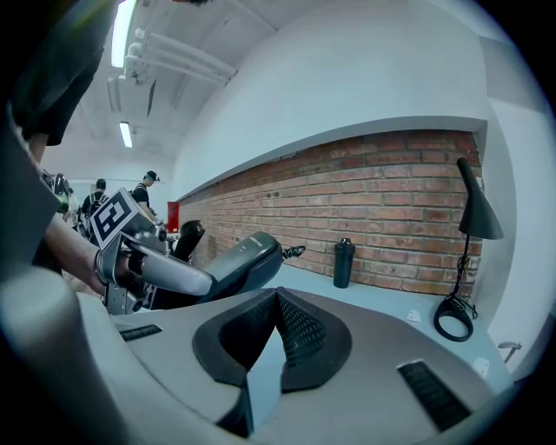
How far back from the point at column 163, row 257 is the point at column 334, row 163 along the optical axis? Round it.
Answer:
My estimate is 48 cm.
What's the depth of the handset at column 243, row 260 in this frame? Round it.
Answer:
It's about 14 cm away.
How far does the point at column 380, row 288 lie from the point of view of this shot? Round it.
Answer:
45 cm, roughly.
